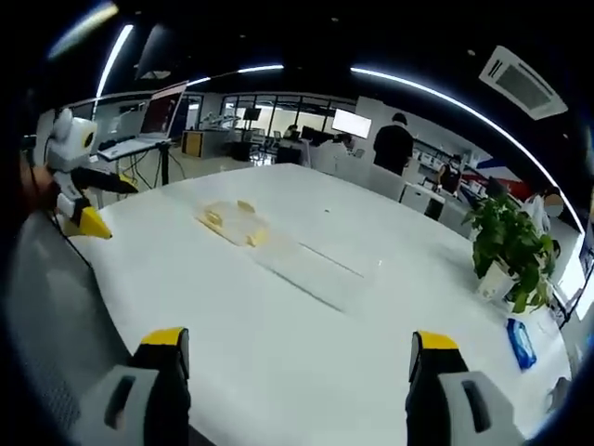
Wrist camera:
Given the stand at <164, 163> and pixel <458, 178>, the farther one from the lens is pixel <458, 178>.
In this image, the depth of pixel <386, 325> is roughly 26.0cm.
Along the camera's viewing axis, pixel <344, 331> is 24.3cm out.
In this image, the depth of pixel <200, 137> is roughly 399.3cm.
